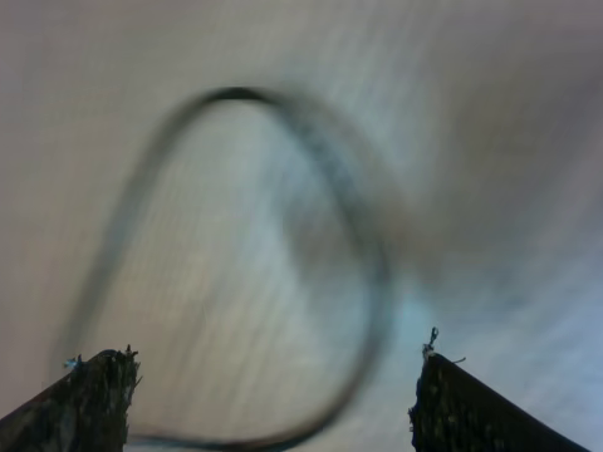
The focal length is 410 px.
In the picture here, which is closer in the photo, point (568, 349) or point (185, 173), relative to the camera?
point (568, 349)

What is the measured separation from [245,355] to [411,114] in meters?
0.134

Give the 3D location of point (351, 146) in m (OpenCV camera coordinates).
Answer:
(0.020, -0.033, 0.169)

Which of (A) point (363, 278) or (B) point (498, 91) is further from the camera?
(A) point (363, 278)

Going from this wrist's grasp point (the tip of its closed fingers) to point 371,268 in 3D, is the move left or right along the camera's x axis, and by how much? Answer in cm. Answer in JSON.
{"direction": "right", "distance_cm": 3.5}

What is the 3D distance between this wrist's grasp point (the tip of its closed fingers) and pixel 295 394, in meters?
0.112

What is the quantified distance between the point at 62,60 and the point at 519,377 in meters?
0.255

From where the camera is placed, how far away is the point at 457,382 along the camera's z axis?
0.079m

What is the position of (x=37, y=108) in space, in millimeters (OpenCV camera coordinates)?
(-139, -62, 206)

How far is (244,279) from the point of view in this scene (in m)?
0.192

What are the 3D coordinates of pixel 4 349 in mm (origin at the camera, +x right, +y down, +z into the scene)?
(-187, 78, 245)

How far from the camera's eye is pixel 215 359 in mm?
205

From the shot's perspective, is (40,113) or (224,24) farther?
(40,113)

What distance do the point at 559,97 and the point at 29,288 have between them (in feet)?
0.907

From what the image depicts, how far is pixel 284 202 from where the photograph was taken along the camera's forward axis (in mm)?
180

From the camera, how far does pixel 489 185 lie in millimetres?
159

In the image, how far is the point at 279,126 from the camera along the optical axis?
0.175 metres

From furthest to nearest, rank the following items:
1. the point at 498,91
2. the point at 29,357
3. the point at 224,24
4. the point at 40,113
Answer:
1. the point at 29,357
2. the point at 40,113
3. the point at 224,24
4. the point at 498,91

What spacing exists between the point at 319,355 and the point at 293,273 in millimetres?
41

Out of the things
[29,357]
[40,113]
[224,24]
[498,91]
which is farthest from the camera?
[29,357]

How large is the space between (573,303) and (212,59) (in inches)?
6.92

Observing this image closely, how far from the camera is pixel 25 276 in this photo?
0.229 metres

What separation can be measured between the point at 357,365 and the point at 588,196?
113mm

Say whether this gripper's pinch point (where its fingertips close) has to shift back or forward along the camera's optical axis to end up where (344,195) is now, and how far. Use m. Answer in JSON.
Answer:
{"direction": "forward", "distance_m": 0.078}

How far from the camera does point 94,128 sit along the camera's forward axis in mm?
198

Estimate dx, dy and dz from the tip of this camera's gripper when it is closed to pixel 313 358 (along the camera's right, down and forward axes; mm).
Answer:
(11, 27, 96)

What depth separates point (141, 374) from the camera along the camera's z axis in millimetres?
219
